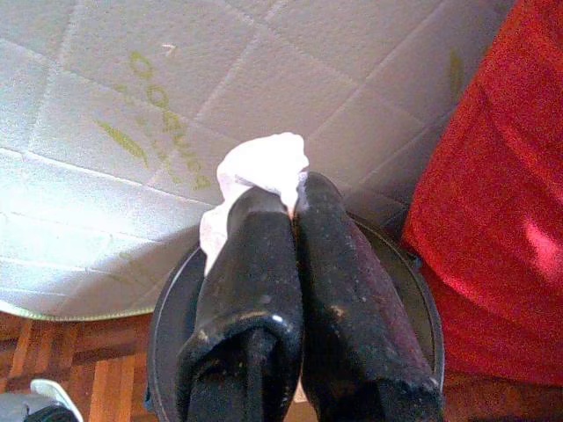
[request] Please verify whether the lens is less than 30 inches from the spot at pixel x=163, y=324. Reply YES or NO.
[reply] YES
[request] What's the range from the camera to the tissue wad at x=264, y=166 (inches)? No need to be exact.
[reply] 3
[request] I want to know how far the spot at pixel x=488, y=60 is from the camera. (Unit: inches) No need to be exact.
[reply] 9
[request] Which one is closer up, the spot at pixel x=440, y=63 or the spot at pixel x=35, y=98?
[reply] spot at pixel x=35, y=98
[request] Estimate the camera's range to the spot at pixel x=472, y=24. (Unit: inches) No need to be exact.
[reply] 11
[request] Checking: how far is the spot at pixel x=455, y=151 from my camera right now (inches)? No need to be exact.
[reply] 11
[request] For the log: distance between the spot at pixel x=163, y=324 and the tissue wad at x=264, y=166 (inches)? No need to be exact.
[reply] 15
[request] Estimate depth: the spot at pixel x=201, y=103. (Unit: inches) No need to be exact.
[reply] 12
